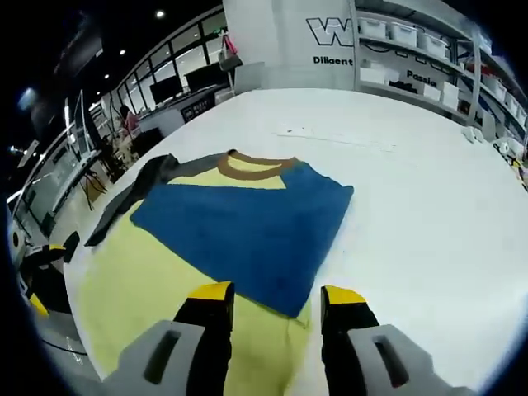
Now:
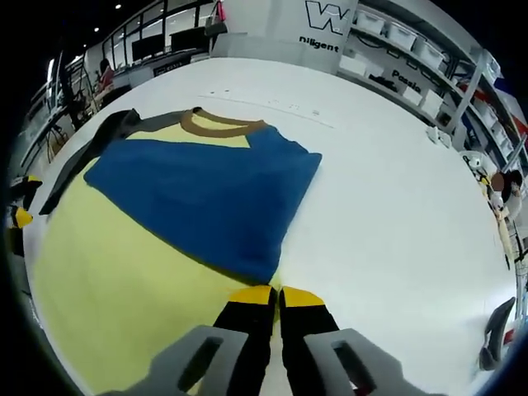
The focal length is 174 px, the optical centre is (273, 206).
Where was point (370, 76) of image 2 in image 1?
[390, 83]
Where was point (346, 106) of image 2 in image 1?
[406, 129]
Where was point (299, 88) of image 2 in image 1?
[361, 117]
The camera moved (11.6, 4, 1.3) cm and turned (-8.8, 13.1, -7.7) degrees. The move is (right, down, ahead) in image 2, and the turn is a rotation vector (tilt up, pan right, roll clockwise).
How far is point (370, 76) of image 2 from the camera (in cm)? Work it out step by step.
Same point in image 1: (390, 83)
Lens distortion: too large to triangulate
Depth ≈ 124.6 cm
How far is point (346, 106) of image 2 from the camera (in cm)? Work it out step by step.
Same point in image 1: (406, 129)
Lens distortion: too large to triangulate
Depth ≈ 35.9 cm
